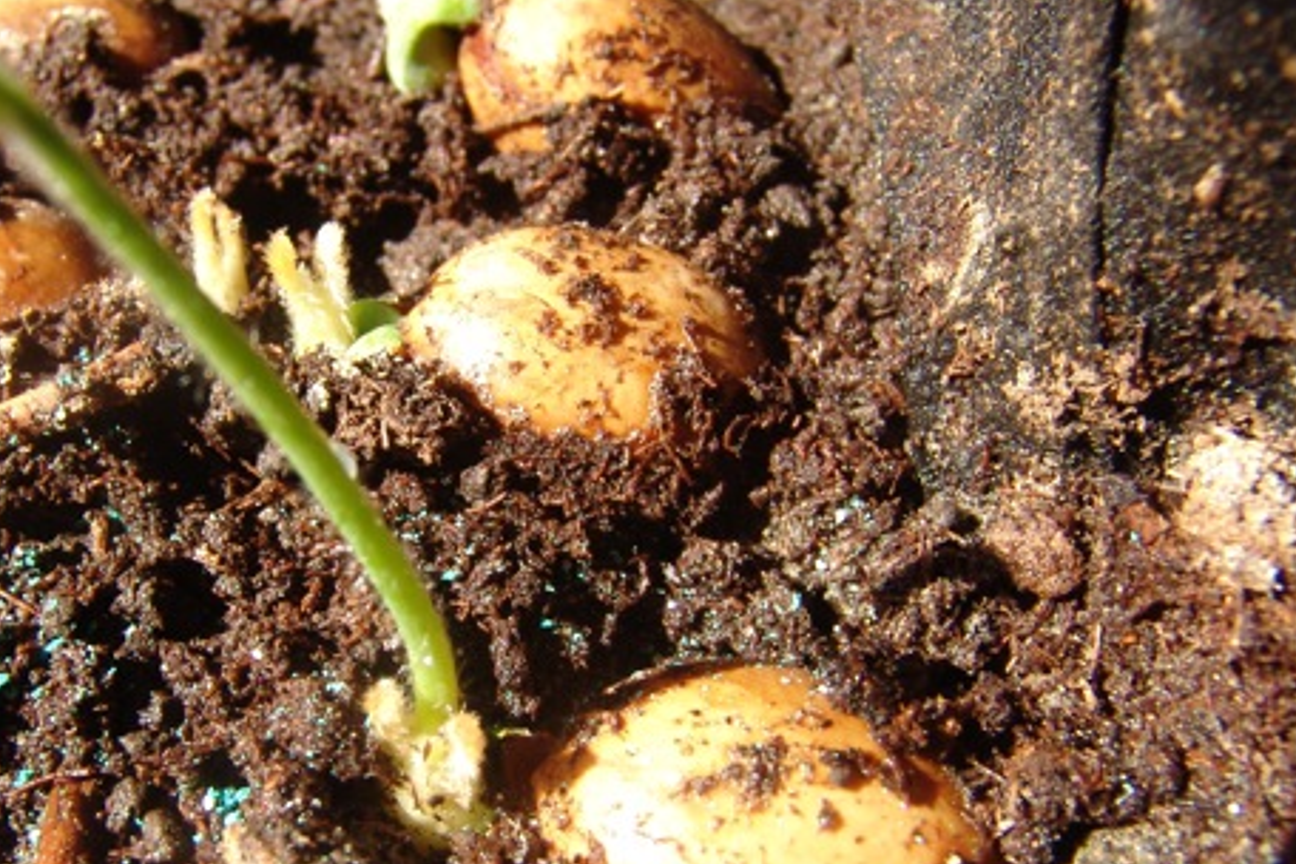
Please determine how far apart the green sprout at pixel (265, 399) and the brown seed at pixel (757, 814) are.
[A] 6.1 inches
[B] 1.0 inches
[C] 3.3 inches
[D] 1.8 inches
[D]
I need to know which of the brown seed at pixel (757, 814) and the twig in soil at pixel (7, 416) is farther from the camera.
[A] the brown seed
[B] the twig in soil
[B]
